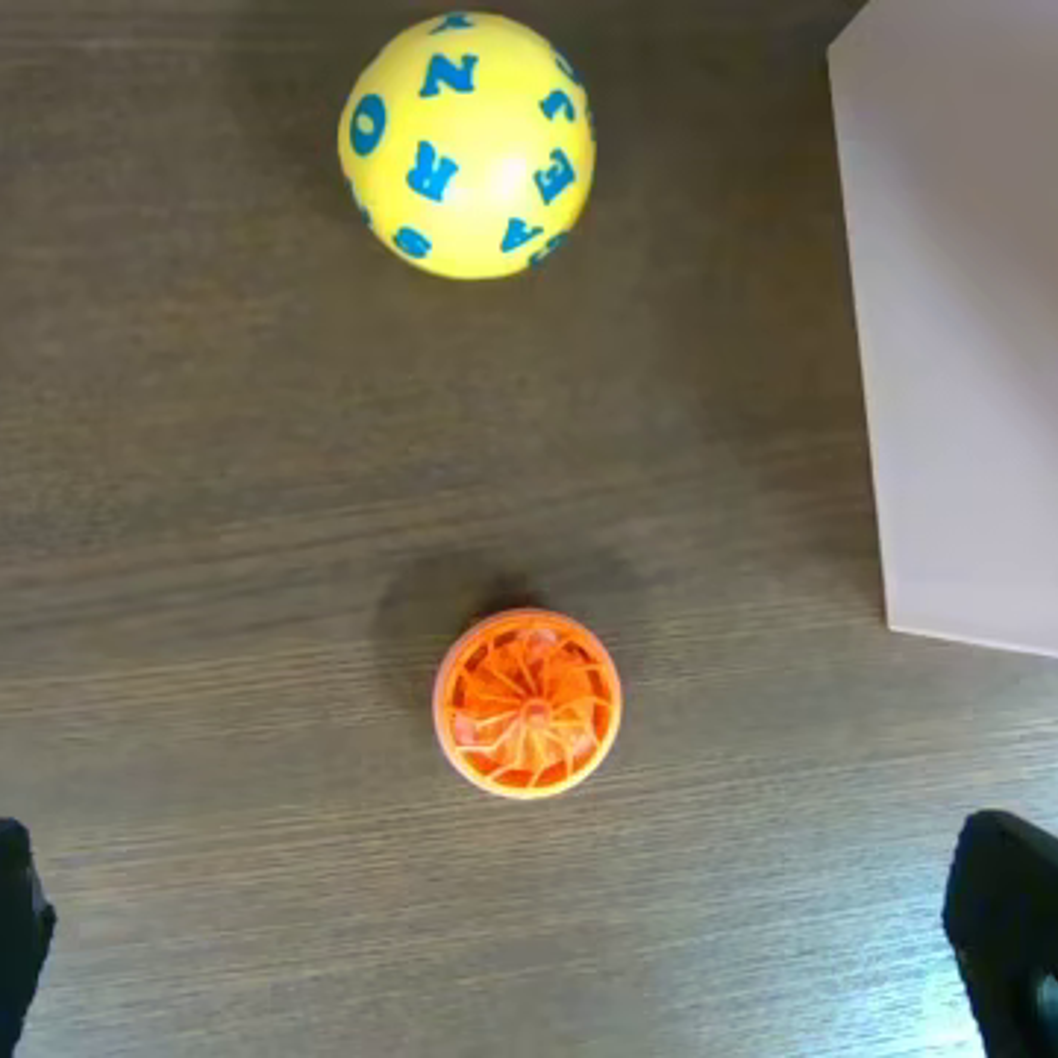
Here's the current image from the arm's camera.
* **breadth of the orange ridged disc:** 5.1 cm
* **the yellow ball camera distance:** 22.4 cm
